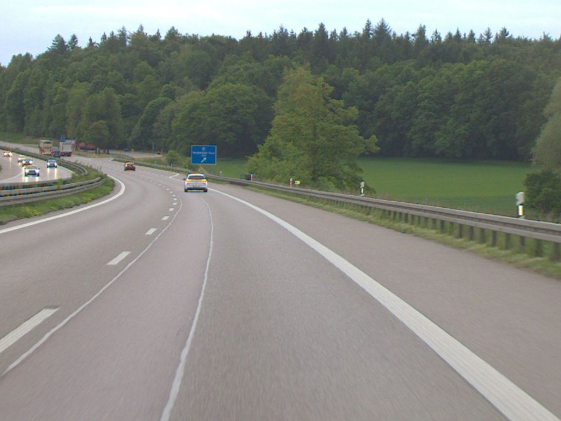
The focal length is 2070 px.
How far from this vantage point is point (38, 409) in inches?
516

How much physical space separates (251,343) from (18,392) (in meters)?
4.34

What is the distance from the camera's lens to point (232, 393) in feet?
46.1

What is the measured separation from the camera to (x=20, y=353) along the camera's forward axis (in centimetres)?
1701

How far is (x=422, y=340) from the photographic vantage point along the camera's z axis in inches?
730

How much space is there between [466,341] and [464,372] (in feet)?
9.74

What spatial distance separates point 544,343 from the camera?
18.3 meters

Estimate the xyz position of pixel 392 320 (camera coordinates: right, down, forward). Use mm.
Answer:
(1127, 1105, 20931)

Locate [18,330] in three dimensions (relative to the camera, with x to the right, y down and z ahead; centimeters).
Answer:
(-244, 111, 1929)

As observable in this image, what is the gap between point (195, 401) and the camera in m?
13.6

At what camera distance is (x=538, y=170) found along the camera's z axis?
38941 mm

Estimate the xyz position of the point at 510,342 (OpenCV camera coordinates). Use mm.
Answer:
(2054, 1165, 18464)

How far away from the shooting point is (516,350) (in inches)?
690

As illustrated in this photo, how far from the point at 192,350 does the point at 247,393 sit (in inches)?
132

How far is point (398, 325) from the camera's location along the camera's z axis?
20265 millimetres
